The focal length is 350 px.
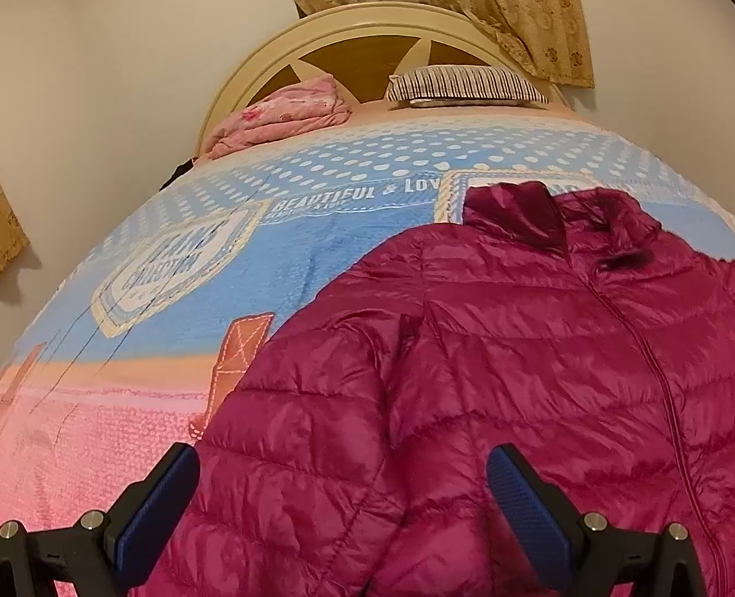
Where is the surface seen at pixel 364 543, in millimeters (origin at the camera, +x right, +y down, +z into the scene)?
(1, 110, 130)

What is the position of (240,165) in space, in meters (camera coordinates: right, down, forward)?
(-0.360, -0.400, 0.923)

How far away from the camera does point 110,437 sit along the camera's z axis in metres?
0.232

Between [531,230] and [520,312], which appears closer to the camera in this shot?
[520,312]

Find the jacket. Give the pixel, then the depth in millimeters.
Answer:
[508, 381], 190 millimeters

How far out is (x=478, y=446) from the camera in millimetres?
158

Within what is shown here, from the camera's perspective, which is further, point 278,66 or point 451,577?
point 278,66

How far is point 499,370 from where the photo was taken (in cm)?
19.6

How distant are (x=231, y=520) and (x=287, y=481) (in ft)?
0.137

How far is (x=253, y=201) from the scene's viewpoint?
611 millimetres

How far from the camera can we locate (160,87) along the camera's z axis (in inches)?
55.87

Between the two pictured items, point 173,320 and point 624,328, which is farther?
point 173,320

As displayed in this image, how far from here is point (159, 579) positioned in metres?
0.122

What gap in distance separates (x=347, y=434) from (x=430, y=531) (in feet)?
0.217

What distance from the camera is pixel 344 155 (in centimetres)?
74.5

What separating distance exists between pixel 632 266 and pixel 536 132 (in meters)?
0.666

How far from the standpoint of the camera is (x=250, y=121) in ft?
3.767

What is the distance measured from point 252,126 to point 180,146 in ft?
2.714
